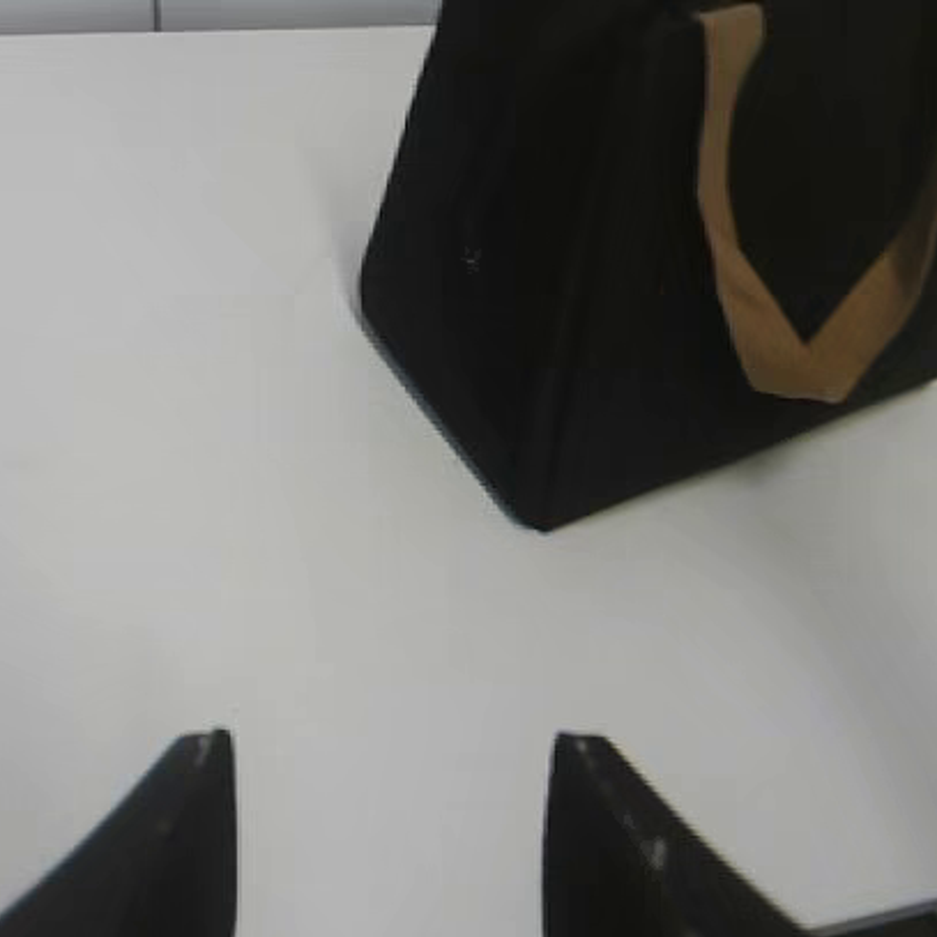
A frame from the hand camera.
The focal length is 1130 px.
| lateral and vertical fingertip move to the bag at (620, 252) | right 7.8 cm / up 2.3 cm |
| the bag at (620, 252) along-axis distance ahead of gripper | 27.9 cm |
